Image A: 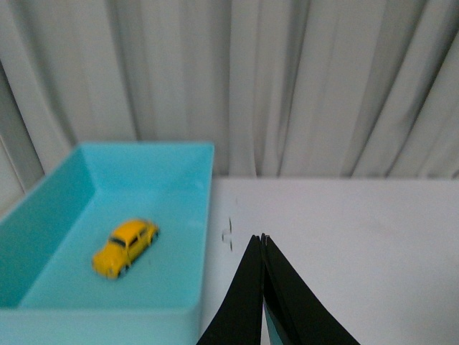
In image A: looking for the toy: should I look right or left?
left
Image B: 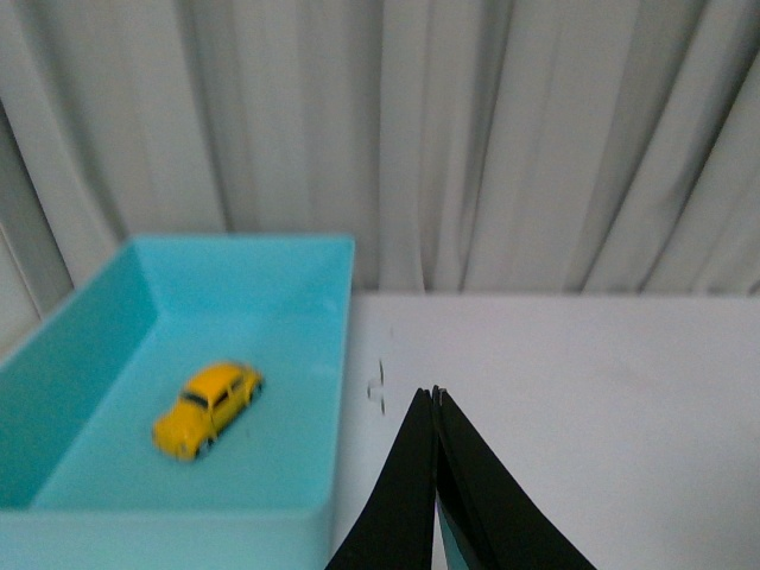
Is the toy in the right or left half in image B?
left
